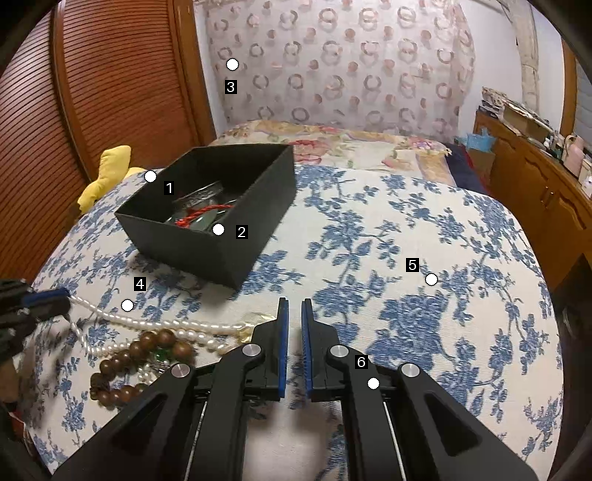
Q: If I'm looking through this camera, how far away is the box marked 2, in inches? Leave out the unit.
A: 4.9
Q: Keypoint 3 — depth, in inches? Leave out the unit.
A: 60.1
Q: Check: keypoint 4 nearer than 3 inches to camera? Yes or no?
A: No.
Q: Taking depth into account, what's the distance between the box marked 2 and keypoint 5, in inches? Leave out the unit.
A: 6.0
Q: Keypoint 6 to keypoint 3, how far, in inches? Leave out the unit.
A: 92.5
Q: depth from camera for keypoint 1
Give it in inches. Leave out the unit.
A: 13.4
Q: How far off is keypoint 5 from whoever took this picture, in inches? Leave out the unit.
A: 5.9
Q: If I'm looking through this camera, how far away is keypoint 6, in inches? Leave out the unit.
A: 2.4
